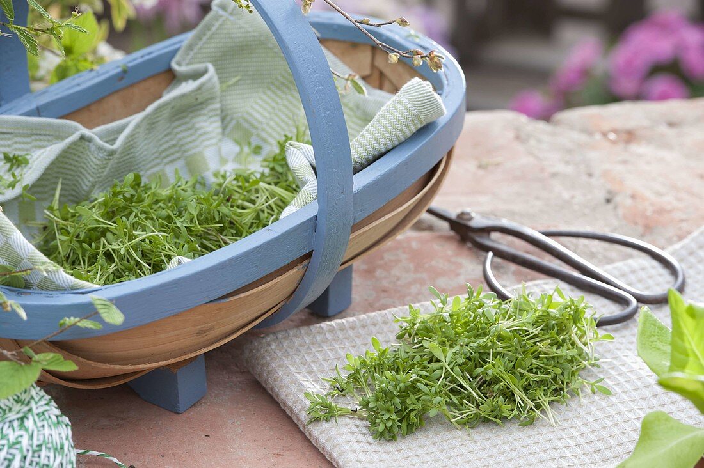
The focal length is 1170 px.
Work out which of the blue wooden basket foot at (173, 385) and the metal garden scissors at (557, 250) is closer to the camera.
The blue wooden basket foot
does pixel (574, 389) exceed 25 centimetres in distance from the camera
Yes
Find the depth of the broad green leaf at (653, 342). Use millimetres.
546 millimetres
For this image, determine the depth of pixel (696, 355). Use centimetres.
51.9 centimetres
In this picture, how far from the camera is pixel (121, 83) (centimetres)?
74.5 centimetres
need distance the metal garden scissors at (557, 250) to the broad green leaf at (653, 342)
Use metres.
0.193 metres
